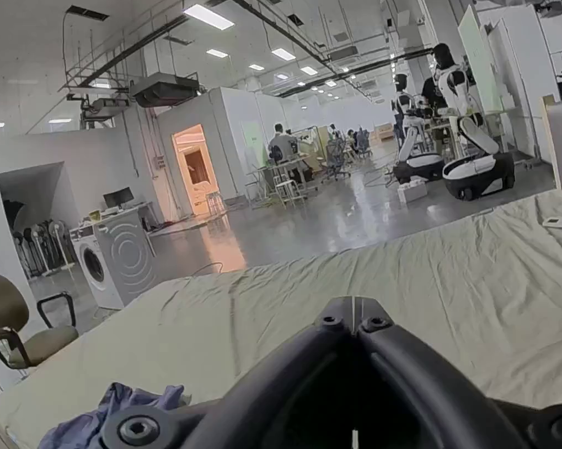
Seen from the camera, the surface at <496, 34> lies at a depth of 266.2 centimeters.
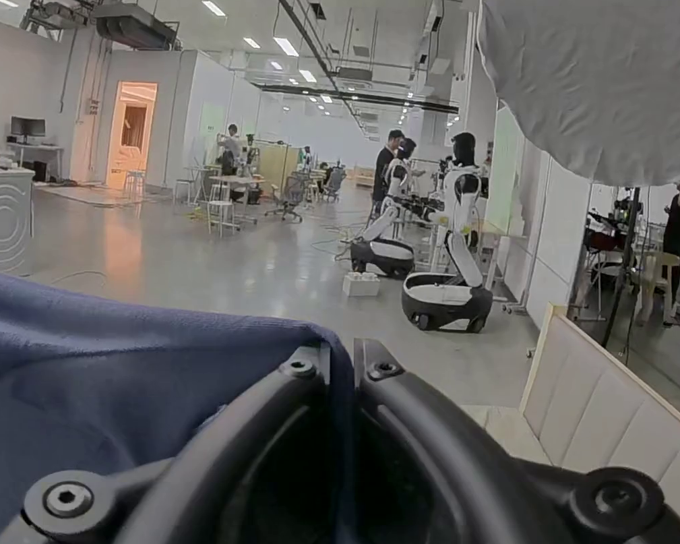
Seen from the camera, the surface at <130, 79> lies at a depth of 553.6 centimeters.
